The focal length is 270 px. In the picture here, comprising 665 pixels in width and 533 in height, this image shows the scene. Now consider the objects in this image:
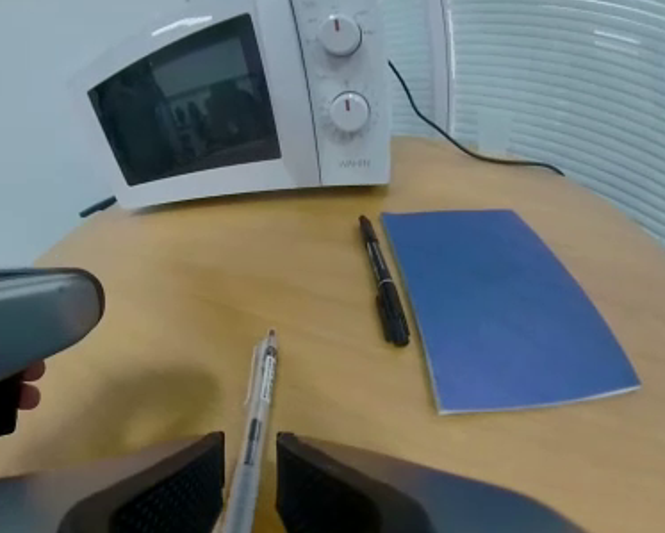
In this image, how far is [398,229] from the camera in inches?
10.45

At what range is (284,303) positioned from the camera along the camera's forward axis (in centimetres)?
19.2

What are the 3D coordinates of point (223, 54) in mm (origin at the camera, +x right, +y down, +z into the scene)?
(-100, -232, 239)

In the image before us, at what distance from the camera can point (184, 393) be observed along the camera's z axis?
132 millimetres

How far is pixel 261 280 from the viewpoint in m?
0.22

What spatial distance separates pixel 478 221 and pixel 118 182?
1.623 feet

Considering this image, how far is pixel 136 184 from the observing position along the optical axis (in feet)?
1.13

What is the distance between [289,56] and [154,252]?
0.854 ft

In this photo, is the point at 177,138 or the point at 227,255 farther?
the point at 177,138

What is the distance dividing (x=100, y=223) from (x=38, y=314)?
51.4cm

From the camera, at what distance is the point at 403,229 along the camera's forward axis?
0.26 m

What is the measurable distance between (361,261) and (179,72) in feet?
0.97

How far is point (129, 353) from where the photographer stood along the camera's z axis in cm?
15.5

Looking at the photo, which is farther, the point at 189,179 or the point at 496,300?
the point at 189,179

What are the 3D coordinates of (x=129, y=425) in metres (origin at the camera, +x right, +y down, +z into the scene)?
(-0.115, 0.093, 0.111)

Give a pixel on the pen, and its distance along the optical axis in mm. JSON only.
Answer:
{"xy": [246, 466], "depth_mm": 101}

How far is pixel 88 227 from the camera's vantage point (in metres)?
0.40

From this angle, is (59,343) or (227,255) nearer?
(59,343)
